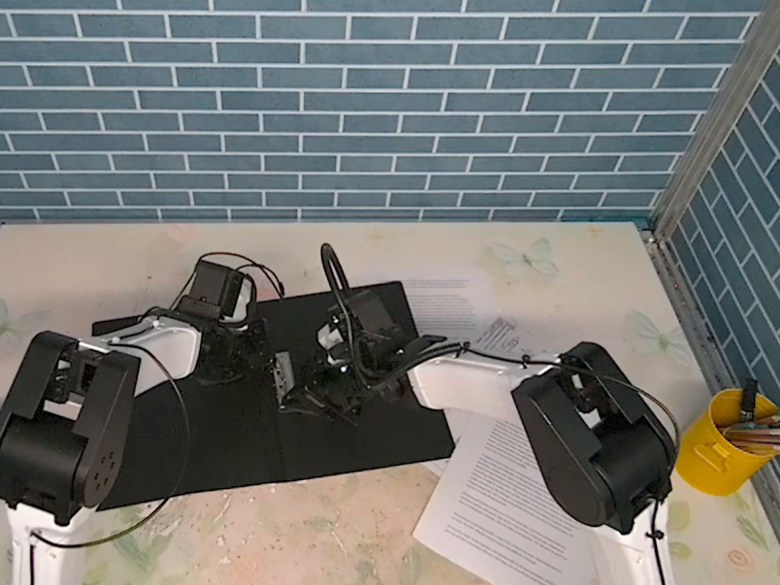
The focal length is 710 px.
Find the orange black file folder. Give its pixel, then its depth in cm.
(189, 430), 57.5 cm
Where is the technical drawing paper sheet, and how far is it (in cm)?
(502, 335), 109.1 cm
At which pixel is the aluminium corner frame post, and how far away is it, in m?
(747, 104), 1.061 m
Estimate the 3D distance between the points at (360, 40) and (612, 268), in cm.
58.0
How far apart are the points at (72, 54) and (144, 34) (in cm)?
11.2
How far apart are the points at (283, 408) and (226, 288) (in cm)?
21.9
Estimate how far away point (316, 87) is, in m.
1.07
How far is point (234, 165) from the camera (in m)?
1.19
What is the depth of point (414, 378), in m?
0.75
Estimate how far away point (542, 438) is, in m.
0.58
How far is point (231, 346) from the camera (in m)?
0.90
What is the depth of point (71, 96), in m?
1.08
